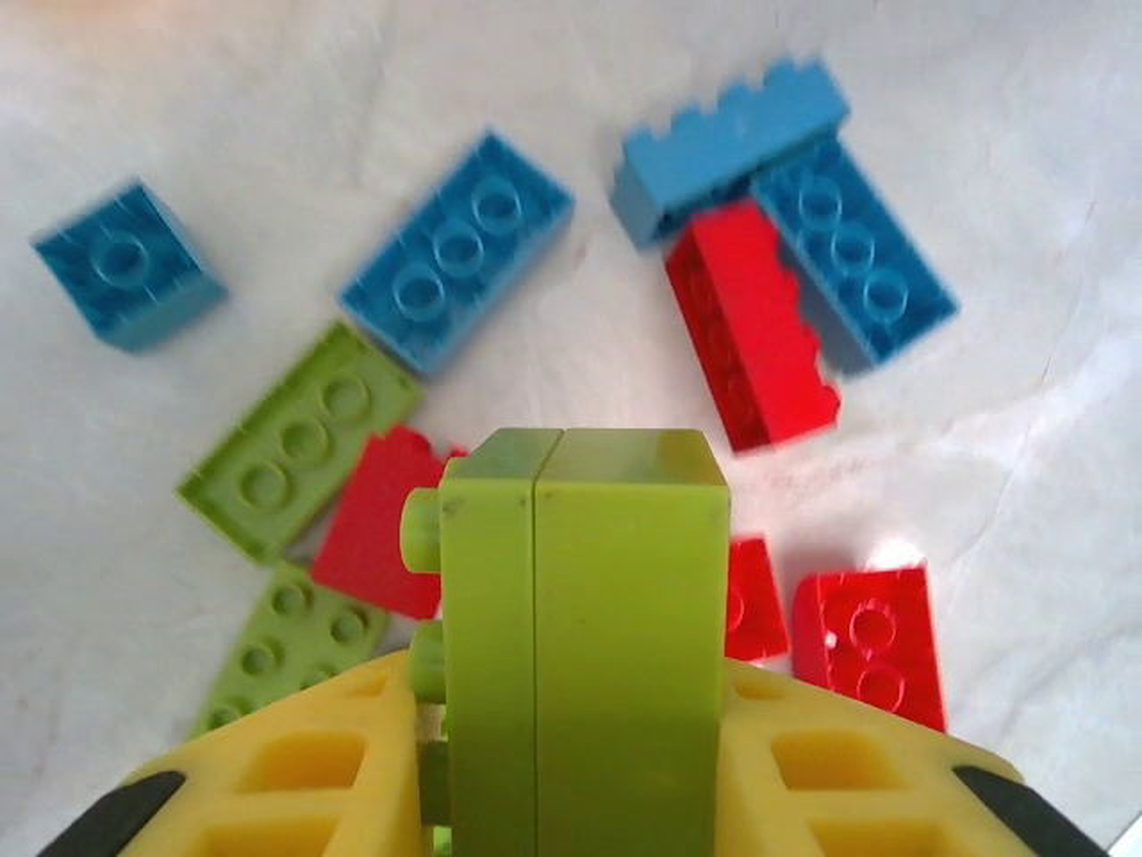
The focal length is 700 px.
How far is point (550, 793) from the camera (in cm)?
7.3
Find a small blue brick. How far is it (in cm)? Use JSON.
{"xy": [131, 266], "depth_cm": 18.1}
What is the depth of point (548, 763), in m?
0.072
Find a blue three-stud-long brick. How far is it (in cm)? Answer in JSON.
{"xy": [459, 250], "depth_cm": 19.1}
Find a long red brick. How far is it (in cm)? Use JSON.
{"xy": [750, 322], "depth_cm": 18.3}
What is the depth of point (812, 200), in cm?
20.2
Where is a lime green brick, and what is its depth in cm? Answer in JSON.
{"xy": [589, 572], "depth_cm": 6.8}
